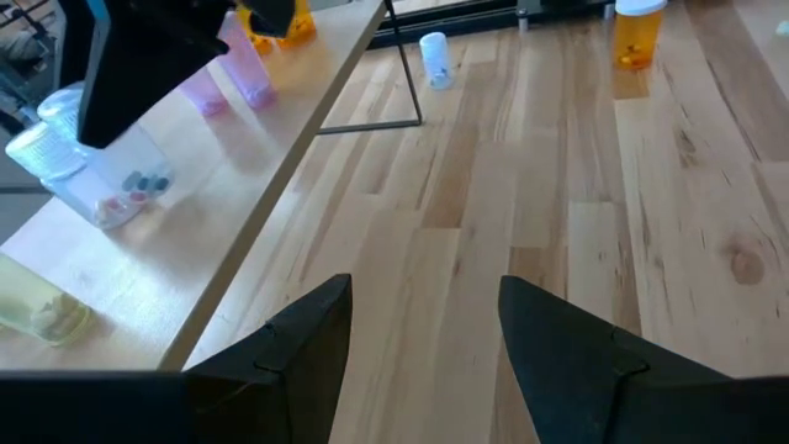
[request] How far forward of the tool tip is the white cap at (40, 149), along the tool axis?
[reply] The gripper's remaining advance to be level with the white cap at (40, 149) is 10.9 cm.
[request] Where does the white cap at (40, 149) lie vertically with respect to the gripper's line of approach, according to the wrist camera?
[reply] In the gripper's own frame, the white cap at (40, 149)'s up/down displacement from the approach line is 2.2 cm up.
[request] What's the offset between my fingertips and the pink bottle at (242, 63), per axis of my own frame?
[reply] Measured from the fingertips in the gripper frame, the pink bottle at (242, 63) lies 11.9 cm left, 6.7 cm up and 20.1 cm forward.
[request] Operator question: is the white cap at (40, 149) on the right of the gripper? Yes or no?
[reply] no
